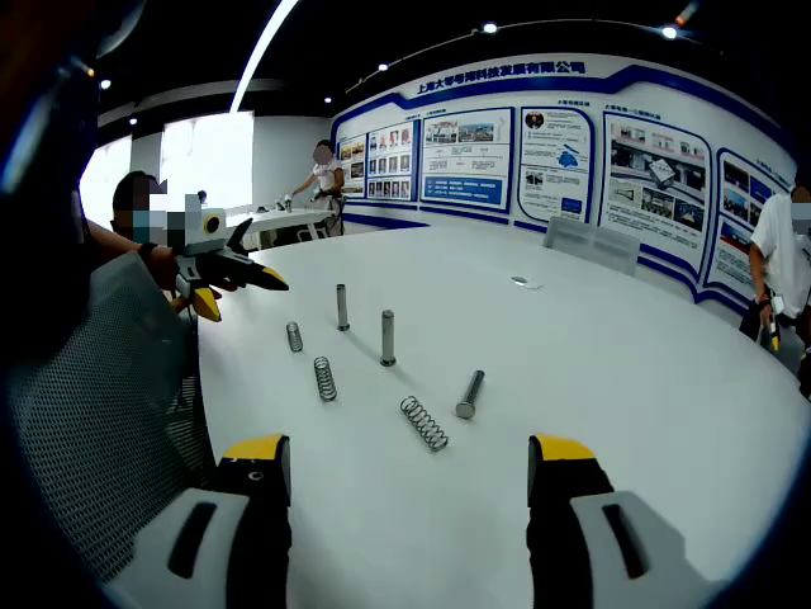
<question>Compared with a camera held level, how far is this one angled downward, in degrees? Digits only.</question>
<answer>24</answer>
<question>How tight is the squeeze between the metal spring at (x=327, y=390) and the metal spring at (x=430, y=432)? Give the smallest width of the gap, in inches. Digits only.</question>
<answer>2.3</answer>
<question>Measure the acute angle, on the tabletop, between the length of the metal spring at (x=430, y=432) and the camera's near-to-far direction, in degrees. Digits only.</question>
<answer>27</answer>
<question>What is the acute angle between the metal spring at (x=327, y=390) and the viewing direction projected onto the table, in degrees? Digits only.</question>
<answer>22</answer>
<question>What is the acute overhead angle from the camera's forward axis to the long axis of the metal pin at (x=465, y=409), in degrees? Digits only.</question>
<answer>21</answer>
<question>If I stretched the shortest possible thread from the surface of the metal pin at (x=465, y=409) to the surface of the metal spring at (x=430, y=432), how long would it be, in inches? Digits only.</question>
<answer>0.9</answer>
